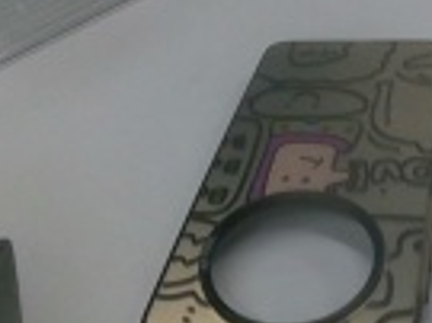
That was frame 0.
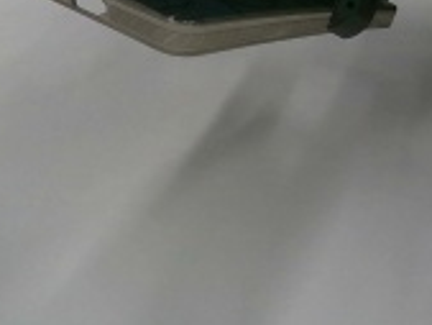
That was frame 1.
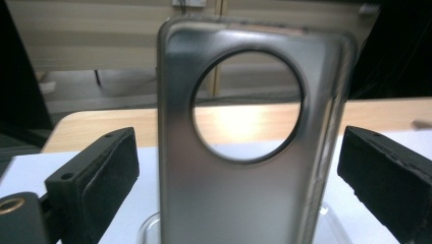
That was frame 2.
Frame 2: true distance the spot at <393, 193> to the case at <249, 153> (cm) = 17.3
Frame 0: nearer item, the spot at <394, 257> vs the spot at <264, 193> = spot at <394, 257>
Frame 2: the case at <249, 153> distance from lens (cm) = 24.4
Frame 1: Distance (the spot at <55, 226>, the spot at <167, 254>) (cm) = 5.5
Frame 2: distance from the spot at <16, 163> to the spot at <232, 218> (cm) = 23.0
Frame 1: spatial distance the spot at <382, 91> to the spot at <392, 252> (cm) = 13.3
